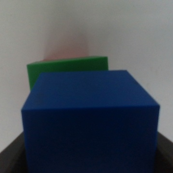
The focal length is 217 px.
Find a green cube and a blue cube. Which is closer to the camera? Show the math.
Green cube: pixel (68, 67), depth ~ 15.0 cm
Blue cube: pixel (89, 120), depth ~ 9.1 cm
Comparison: 9.1 < 15.0
Closer to the camera: blue cube
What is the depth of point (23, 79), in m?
0.232
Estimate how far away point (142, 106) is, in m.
0.091
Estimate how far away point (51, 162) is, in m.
0.094
